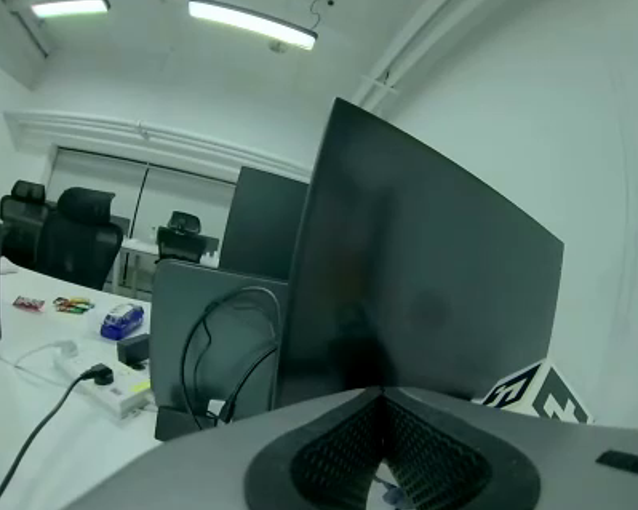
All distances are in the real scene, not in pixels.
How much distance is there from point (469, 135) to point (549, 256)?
122.5 cm

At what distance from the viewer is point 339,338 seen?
0.230 metres

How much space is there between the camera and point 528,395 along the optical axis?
9.4 centimetres

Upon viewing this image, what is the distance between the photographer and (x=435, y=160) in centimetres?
26.5

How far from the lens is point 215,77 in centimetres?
290.2

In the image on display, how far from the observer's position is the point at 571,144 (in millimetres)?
574

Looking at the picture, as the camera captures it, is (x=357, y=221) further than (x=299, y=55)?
No

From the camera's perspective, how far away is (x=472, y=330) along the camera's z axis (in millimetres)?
289

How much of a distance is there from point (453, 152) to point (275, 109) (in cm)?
260.5

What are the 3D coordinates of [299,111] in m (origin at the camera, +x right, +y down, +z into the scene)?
(-0.329, -1.970, 3.147)

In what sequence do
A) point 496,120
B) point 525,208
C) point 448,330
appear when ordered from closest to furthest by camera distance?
point 448,330 < point 525,208 < point 496,120

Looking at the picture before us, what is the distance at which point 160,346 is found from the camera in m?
0.329

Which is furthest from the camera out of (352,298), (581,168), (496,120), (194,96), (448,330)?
(194,96)

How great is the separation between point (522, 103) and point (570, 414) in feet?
4.773

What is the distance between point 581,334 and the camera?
43.4 cm

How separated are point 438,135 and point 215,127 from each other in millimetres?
2779

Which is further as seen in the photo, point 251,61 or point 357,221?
point 251,61

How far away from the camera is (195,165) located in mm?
3145

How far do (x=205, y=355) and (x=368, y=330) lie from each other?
25.1 centimetres

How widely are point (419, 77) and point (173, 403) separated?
9.998 feet

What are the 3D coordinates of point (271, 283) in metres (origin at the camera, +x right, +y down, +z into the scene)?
(-0.071, 0.041, 0.358)

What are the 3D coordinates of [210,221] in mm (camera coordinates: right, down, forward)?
(-1499, -463, 3328)
